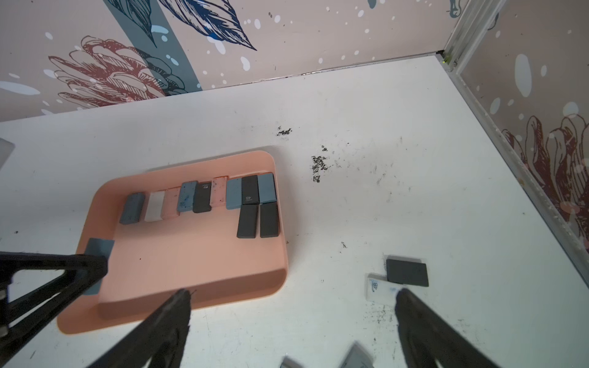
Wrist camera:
If the gripper slid straight sideways into the black eraser at 407,272, which side of the black eraser at 407,272, as the camera sees it, would take the hit, left or right?
Answer: left
As the wrist camera sees it, which direction, left or right, takes the gripper away from contact with the white eraser at 379,288?
Answer: left
